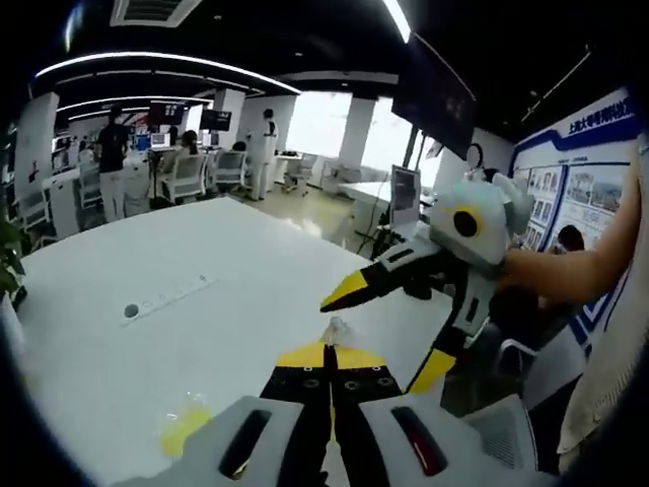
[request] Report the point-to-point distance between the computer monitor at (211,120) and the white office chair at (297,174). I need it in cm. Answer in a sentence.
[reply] My estimate is 222.5 cm.
